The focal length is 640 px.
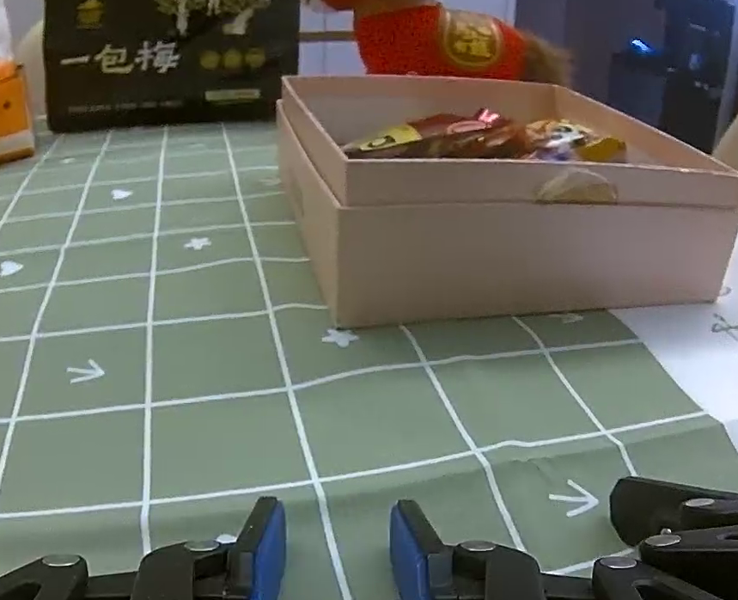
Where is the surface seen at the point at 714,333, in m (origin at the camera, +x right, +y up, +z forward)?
(0.163, -0.012, 0.271)

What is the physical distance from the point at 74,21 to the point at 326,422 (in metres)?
0.492

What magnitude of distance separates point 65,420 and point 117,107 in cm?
41.6

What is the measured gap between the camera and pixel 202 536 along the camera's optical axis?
16.1 centimetres

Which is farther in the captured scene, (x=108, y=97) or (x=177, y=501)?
(x=108, y=97)

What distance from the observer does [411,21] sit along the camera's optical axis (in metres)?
0.497

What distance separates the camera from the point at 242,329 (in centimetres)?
25.1

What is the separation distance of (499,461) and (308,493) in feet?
0.196

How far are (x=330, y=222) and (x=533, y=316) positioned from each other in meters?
0.097

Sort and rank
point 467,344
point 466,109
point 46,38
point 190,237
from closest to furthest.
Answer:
point 467,344, point 190,237, point 466,109, point 46,38

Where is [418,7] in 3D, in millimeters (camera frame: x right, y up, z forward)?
(44, 246, 499)

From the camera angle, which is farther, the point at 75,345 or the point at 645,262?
the point at 645,262

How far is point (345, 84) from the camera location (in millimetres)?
396

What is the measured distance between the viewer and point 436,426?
0.676 feet

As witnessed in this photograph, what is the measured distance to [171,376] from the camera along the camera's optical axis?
0.734 ft

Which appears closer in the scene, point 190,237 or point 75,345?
point 75,345

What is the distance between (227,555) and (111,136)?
0.503 meters

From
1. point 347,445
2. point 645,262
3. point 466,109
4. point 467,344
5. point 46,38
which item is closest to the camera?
point 347,445

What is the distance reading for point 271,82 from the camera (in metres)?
0.542

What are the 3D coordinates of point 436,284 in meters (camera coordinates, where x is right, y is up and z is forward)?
(0.027, 0.006, 0.254)

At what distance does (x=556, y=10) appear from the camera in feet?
9.317

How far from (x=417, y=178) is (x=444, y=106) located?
207 millimetres

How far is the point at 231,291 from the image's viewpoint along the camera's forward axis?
0.277m
